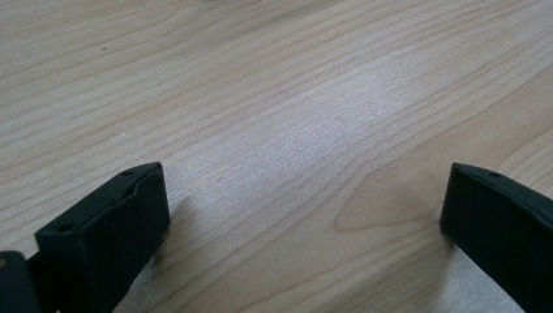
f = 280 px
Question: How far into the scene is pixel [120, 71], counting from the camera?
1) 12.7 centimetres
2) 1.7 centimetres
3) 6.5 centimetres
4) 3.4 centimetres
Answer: 1) 12.7 centimetres

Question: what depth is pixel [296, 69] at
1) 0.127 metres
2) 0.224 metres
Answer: 1) 0.127 metres

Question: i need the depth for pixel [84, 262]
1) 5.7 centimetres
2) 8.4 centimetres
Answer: 1) 5.7 centimetres

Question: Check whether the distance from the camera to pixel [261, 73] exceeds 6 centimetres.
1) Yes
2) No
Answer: 1) Yes

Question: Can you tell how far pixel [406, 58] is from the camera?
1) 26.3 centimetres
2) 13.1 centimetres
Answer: 2) 13.1 centimetres

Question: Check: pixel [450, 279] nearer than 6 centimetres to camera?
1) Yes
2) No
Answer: 2) No

